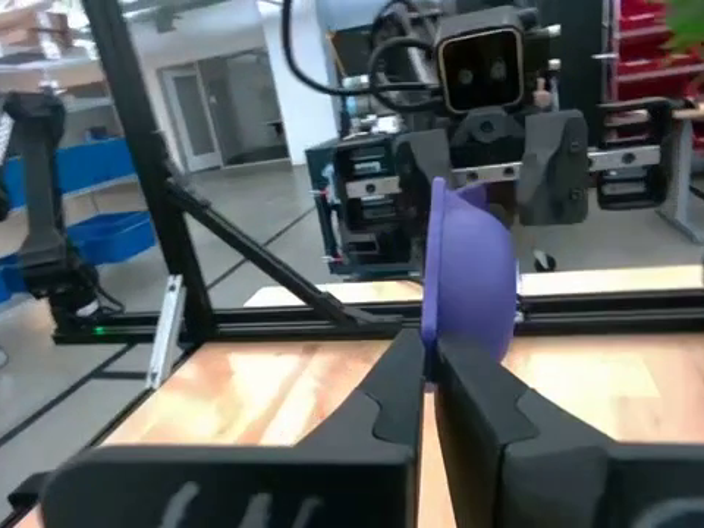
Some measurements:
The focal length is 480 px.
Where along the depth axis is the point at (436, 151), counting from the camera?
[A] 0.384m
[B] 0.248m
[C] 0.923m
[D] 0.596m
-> [B]
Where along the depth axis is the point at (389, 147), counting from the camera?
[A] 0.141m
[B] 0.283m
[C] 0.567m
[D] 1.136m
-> [B]
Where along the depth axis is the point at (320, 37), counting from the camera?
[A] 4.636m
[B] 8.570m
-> [A]
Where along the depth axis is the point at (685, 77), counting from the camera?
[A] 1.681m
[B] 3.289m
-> [B]
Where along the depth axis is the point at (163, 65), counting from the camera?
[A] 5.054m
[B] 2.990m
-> [A]
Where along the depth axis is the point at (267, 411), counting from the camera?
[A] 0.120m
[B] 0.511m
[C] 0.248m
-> [B]
